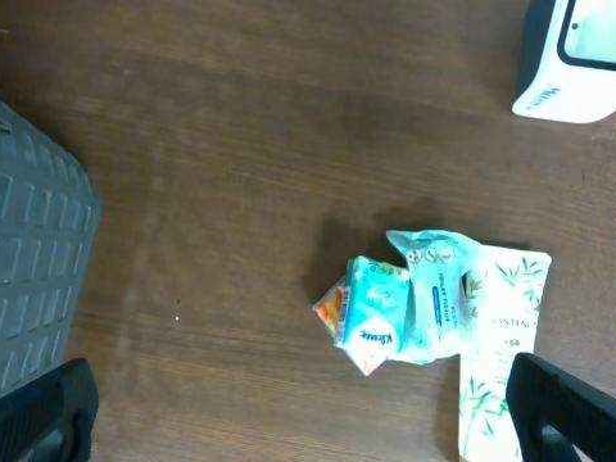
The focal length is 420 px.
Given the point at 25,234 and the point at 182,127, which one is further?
the point at 182,127

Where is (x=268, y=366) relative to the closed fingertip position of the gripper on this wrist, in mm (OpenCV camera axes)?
(-34, 90, 286)

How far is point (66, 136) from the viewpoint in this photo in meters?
0.39

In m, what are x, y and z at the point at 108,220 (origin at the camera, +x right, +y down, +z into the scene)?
(-0.187, -0.010, 0.388)

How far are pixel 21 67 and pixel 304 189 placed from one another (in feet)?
0.98

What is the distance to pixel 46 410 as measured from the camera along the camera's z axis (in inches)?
3.06

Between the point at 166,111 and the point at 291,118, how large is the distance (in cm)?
12.1

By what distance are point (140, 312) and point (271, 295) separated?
0.398 ft

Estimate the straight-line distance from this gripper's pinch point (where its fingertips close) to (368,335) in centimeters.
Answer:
25.0

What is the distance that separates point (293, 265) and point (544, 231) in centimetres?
24.3

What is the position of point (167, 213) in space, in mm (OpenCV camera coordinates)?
(-132, -16, 390)

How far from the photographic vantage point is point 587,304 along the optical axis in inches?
15.54

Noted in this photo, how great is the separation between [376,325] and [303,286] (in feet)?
0.27

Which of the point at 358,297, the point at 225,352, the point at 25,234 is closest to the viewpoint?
the point at 25,234

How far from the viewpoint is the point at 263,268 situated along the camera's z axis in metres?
0.39

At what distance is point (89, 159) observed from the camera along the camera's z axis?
0.39 meters

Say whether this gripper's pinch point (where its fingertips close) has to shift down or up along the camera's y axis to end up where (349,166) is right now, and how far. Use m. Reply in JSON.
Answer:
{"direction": "up", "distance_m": 0.096}

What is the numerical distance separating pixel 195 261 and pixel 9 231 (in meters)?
0.16

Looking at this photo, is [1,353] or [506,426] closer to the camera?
[1,353]

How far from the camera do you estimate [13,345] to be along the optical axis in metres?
0.28

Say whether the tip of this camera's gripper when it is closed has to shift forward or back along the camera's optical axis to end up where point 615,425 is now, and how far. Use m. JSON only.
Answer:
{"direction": "back", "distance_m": 0.030}

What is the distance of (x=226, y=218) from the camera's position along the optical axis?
0.39m

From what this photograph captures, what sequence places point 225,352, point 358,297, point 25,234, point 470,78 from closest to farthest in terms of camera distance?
point 25,234 < point 358,297 < point 225,352 < point 470,78

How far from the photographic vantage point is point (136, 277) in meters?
0.38

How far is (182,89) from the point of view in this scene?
1.315ft

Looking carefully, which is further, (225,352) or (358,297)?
(225,352)

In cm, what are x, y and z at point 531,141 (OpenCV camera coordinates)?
(21.9, -8.7, 40.7)
